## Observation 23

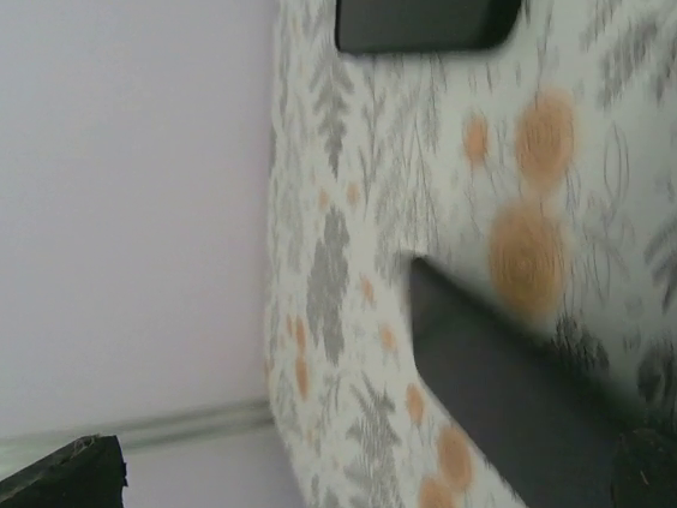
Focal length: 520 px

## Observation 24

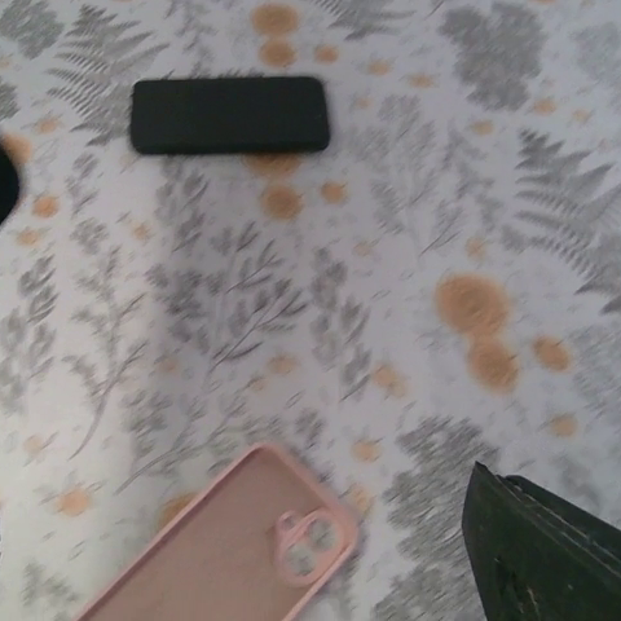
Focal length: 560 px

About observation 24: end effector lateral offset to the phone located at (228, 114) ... Left by 0.012 metres
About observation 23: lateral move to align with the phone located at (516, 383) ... Right by 0.051 metres
